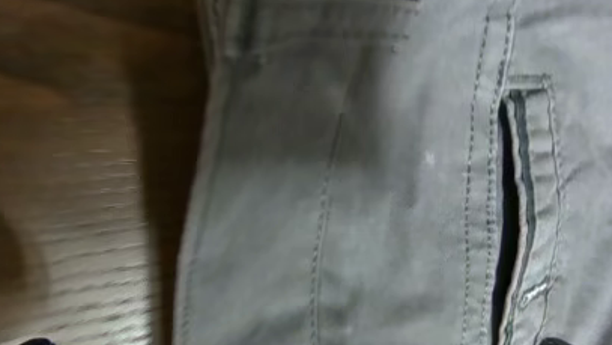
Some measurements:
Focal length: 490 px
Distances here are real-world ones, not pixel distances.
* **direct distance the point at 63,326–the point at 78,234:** 0.02 metres
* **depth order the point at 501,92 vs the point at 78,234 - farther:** the point at 501,92
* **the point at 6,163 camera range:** 0.10 metres
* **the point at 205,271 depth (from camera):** 0.12 metres
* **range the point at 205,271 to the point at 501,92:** 0.10 metres
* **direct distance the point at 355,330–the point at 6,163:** 0.10 metres
